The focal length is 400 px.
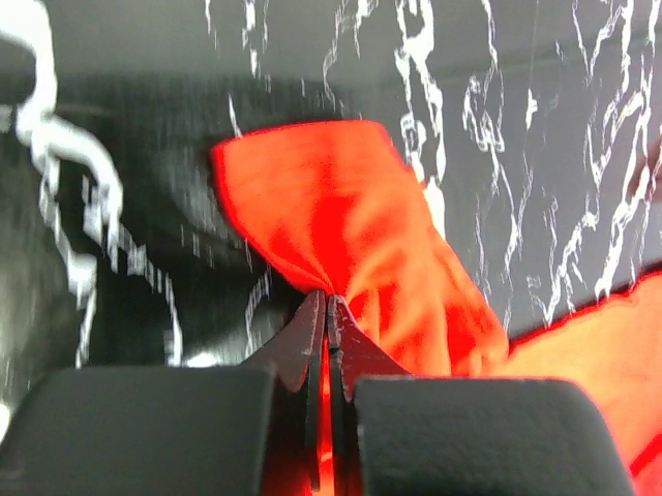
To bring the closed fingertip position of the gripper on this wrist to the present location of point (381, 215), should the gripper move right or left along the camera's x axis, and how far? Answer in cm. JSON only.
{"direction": "right", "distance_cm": 2.1}

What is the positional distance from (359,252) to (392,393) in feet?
0.367

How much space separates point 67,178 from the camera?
0.353 ft

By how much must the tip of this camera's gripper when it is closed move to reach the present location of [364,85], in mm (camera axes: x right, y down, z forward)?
(14, -82, 1)

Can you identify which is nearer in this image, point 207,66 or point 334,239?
point 207,66

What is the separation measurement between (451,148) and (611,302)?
22.1 centimetres

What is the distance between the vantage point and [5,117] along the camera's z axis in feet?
0.323

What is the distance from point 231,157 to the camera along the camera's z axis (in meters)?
0.129

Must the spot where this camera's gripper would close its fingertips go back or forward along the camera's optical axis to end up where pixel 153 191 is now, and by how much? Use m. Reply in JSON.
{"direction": "back", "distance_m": 0.029}

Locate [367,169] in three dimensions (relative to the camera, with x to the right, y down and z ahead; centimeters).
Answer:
(1.3, -3.1, 15.1)

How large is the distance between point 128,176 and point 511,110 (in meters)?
0.176

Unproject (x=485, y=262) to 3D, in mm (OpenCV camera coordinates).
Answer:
(81, 6, 213)

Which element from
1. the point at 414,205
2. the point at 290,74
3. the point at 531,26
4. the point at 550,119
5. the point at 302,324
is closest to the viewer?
the point at 302,324

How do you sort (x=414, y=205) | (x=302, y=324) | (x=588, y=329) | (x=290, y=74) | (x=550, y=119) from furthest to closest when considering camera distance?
(x=588, y=329) > (x=550, y=119) > (x=414, y=205) > (x=290, y=74) > (x=302, y=324)

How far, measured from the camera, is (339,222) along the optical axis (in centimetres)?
14.6

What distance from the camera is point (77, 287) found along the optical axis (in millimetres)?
115

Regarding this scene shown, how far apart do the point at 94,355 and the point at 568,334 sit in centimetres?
28.3

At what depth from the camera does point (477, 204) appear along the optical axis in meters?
0.200

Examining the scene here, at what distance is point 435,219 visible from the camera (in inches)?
7.34

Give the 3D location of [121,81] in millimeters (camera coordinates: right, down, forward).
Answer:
(-58, -47, 110)

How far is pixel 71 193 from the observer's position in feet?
0.358

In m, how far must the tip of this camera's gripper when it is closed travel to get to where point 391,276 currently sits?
0.030

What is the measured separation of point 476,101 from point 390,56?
0.175 ft

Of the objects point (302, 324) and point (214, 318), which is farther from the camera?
point (214, 318)

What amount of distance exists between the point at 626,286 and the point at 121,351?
358mm

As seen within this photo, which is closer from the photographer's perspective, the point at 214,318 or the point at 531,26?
the point at 214,318

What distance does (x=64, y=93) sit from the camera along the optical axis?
0.104 meters
